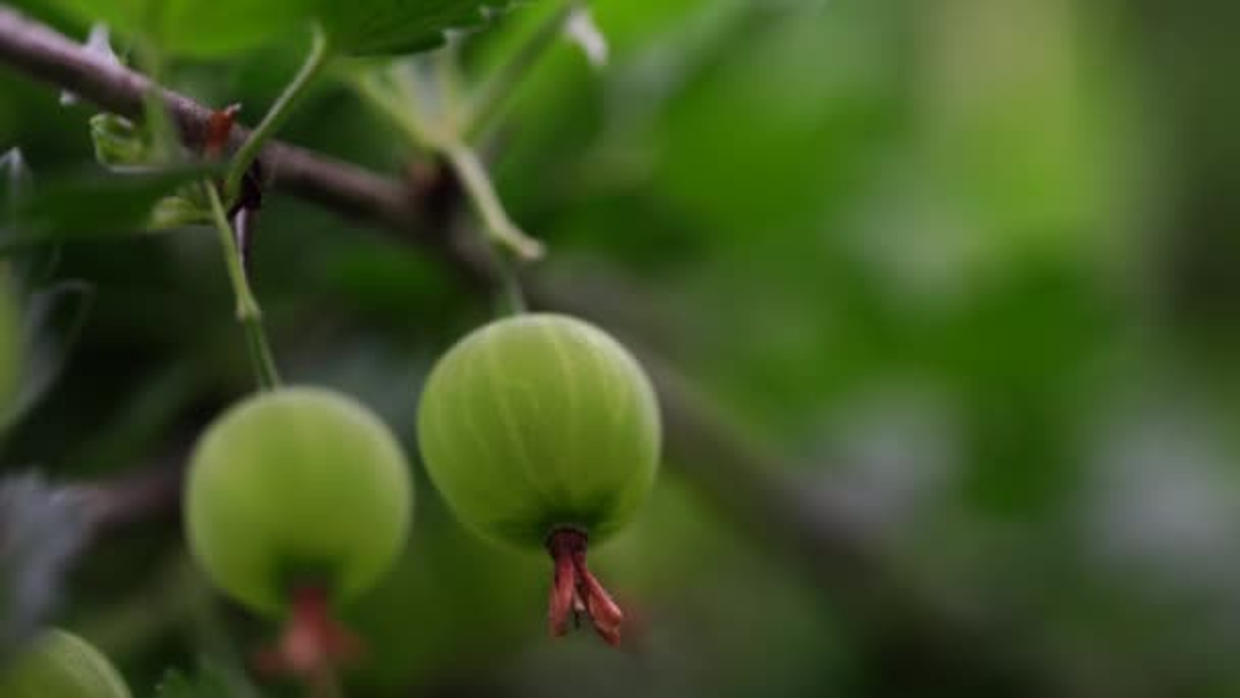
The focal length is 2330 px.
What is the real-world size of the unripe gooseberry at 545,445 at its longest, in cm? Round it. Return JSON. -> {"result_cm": 2}
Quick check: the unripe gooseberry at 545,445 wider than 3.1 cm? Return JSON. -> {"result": false}
